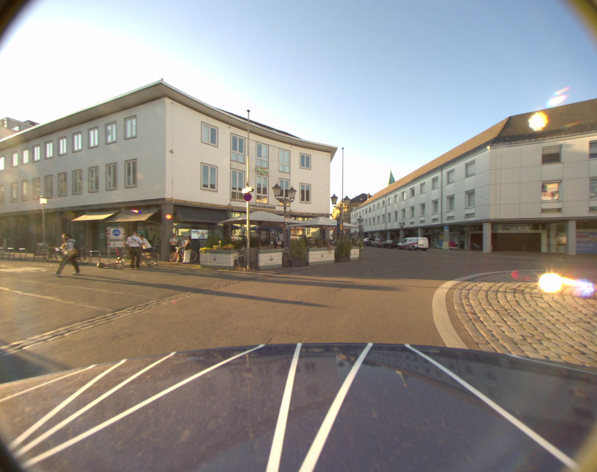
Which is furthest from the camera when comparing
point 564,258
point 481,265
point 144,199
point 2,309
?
point 564,258

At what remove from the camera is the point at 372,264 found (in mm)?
13279

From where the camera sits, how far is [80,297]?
232 inches

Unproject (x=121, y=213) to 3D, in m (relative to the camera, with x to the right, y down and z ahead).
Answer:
(-13.14, -1.86, 15.47)

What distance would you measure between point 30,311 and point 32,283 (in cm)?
455

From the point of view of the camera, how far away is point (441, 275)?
28.7ft

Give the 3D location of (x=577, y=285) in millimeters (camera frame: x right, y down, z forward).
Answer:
(8870, 1509, 6689)

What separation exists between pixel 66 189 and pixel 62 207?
1.69 meters

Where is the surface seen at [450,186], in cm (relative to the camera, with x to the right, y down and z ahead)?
(2049, -707, 2847)

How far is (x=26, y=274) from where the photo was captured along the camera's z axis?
9608 mm

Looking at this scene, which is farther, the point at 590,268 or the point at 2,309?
the point at 590,268

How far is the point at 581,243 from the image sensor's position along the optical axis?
22.0 metres

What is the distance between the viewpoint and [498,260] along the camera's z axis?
15464mm

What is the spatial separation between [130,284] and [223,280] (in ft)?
10.4

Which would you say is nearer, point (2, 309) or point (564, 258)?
point (2, 309)

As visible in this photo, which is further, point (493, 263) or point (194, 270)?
point (493, 263)

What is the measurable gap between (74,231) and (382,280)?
2573 centimetres

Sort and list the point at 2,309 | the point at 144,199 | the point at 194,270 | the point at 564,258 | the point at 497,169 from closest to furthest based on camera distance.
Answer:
the point at 2,309 → the point at 194,270 → the point at 144,199 → the point at 564,258 → the point at 497,169

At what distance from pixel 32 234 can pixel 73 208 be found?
937 centimetres

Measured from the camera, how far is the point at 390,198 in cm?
4728

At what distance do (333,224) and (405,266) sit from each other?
5.75 meters

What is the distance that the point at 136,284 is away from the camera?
7.48 meters

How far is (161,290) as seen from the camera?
6.73 meters
